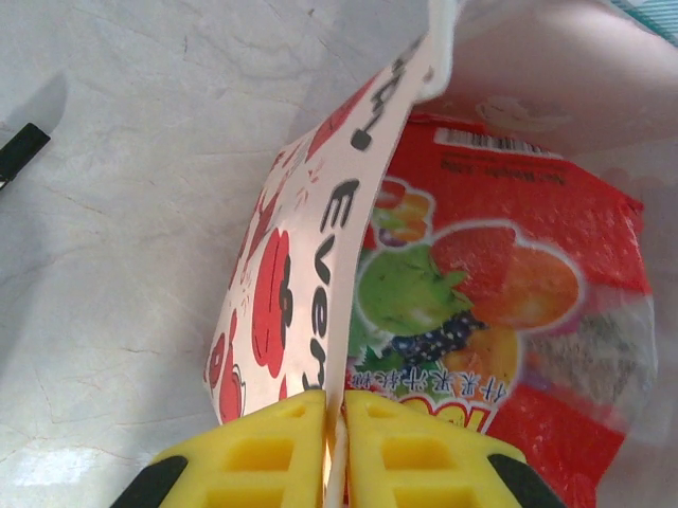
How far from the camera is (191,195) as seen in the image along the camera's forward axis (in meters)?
0.316

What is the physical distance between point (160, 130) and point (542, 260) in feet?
0.911

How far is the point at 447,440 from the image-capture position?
68 millimetres

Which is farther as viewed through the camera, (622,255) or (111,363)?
(111,363)

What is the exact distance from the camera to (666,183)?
0.176 m

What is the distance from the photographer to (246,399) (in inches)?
6.33

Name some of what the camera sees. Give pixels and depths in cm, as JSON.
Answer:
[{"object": "paper bag", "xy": [318, 254], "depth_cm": 10.4}]

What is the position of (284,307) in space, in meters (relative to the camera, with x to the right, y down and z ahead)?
(-0.015, 0.016, 0.128)

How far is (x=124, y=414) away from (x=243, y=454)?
27.5 centimetres

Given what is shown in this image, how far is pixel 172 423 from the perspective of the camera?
31.0 cm

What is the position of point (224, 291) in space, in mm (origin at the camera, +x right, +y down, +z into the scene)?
(-85, 28, 326)

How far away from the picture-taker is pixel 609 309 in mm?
135

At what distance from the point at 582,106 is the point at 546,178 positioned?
4.8 cm

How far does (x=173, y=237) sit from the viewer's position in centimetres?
31.1

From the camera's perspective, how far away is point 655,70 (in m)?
0.133

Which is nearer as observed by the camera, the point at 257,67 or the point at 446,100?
the point at 446,100

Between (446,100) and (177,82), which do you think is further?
(177,82)

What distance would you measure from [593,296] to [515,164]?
51mm
